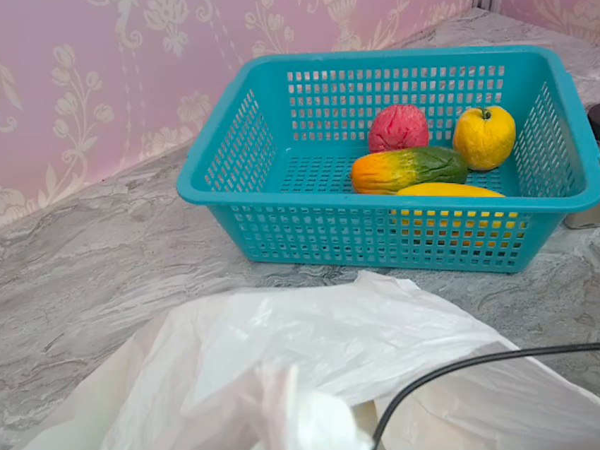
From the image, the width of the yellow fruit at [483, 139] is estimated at 0.065 m.
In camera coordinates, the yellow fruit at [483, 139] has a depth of 0.511 m.
